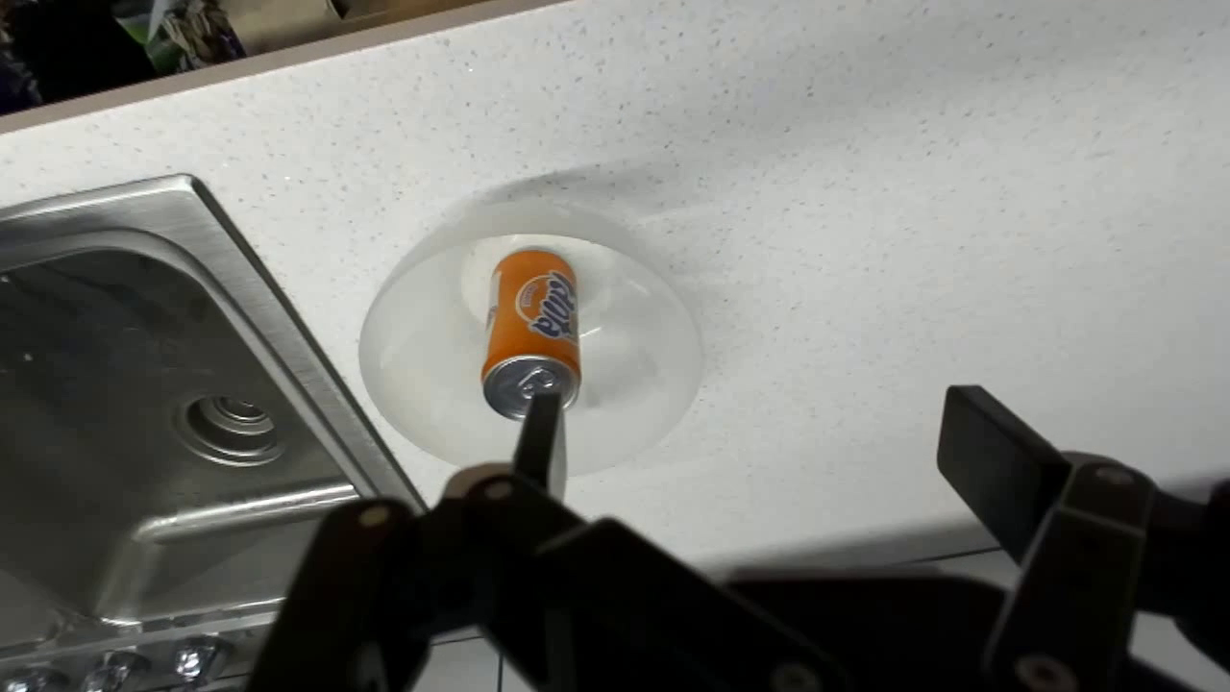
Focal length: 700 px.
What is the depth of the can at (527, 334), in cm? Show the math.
Physical size ≈ 5.2 cm
Edge pixels: (488, 336), (578, 332)
Size in the image = √((578 − 488)² + (336 − 332)²) = 90 px
Distance = focal length × physical size / size in the image = 700 × 5.2 / 90 = 40.4 cm
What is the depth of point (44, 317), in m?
0.621
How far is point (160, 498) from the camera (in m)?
0.783
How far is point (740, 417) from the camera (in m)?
0.582
